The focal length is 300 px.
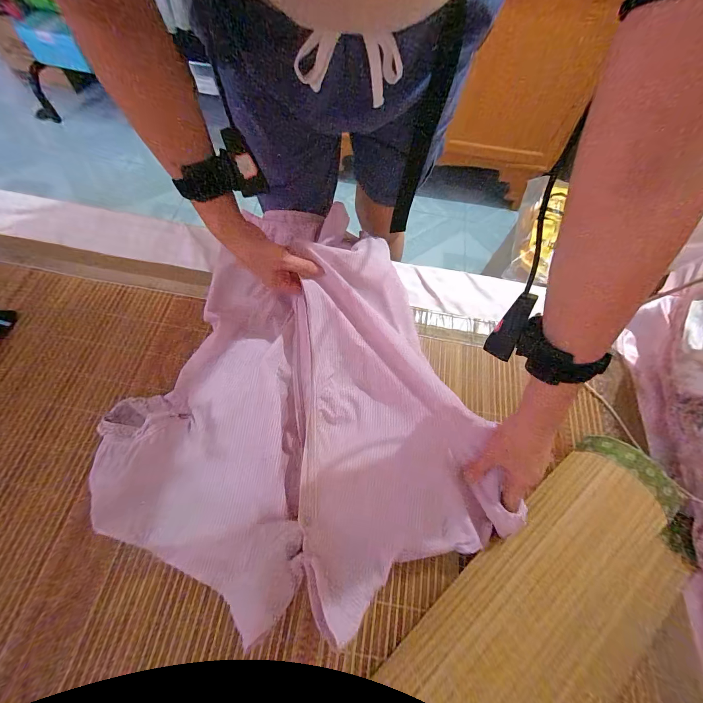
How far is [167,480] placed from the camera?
37.4 centimetres

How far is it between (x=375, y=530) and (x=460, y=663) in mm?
136

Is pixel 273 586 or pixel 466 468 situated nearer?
pixel 273 586

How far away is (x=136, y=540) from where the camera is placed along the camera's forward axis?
0.343 m

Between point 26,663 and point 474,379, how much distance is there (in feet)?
2.085

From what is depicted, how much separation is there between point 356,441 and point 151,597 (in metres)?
0.298

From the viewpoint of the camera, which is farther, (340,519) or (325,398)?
(325,398)

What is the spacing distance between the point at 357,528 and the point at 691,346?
490 mm

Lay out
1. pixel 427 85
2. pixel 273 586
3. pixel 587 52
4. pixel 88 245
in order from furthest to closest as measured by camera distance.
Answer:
pixel 587 52
pixel 88 245
pixel 427 85
pixel 273 586

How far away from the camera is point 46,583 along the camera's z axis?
0.355 m

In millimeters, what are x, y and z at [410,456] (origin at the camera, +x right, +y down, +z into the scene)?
(75, 134, 391)

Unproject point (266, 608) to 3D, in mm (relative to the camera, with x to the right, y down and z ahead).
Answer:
(-90, 272, 322)

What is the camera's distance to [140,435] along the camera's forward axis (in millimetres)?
379

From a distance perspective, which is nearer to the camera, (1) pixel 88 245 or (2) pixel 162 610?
(2) pixel 162 610

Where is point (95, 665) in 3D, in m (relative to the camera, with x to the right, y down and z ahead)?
(-0.276, 0.338, 0.328)

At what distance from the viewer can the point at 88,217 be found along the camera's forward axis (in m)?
0.577

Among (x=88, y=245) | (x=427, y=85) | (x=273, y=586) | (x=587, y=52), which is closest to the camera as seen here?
(x=273, y=586)

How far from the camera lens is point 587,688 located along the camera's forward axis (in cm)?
33.3

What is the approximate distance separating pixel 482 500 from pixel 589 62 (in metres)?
1.359

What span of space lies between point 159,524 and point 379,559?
0.844 ft

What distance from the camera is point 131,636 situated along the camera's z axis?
340 mm

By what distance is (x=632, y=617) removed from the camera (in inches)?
14.00

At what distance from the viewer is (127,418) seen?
412 mm
